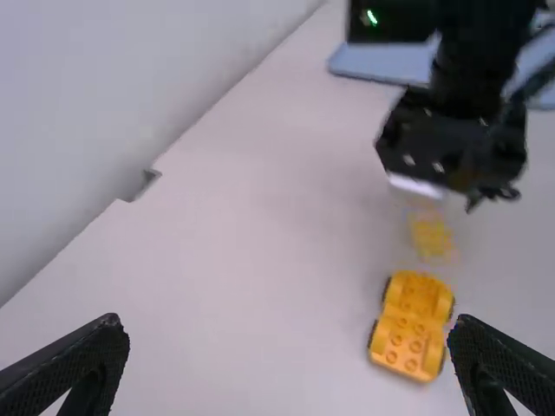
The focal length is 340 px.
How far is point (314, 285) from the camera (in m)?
0.355
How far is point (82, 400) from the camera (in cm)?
8.0
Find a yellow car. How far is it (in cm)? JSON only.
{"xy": [408, 338], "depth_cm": 29.0}
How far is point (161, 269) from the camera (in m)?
0.392
